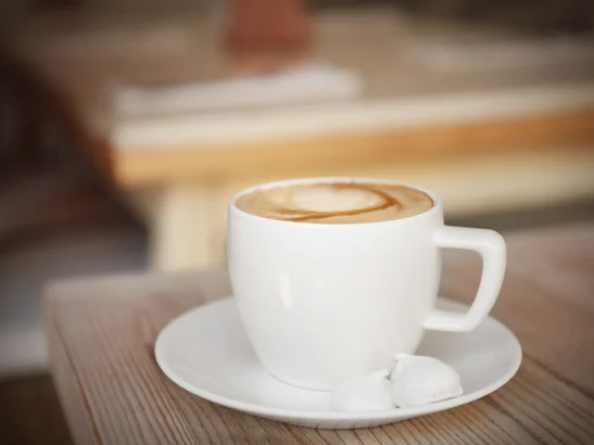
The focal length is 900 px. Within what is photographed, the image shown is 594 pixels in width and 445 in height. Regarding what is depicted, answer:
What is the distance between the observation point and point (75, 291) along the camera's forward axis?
0.64 meters

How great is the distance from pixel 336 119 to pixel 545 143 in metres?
0.30

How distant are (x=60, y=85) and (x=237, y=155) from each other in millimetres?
574

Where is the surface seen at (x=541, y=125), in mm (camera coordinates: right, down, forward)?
(327, -130, 1200)

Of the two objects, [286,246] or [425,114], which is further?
[425,114]

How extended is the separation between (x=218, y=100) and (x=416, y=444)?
35.2 inches

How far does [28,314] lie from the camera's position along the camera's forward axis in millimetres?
1096

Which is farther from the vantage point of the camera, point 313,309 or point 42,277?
point 42,277

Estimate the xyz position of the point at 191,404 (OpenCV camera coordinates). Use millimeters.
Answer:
(-54, 93, 458)

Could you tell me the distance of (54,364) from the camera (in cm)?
59

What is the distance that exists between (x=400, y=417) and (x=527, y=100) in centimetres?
88

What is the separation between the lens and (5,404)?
1117 millimetres

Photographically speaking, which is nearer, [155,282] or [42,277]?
[155,282]

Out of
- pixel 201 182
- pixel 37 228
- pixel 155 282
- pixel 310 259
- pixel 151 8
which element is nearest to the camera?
pixel 310 259

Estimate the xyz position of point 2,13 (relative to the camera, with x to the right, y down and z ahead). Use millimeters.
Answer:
(-1309, -930, 3992)

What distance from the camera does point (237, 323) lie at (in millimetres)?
545

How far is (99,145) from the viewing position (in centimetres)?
110

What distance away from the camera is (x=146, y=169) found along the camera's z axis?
105 cm

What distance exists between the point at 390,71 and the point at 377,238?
117cm

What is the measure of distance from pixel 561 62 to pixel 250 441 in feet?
4.29

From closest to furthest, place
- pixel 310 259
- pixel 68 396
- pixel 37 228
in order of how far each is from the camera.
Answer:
1. pixel 310 259
2. pixel 68 396
3. pixel 37 228

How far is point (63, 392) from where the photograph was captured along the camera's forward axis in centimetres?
55

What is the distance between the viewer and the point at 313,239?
0.44 meters
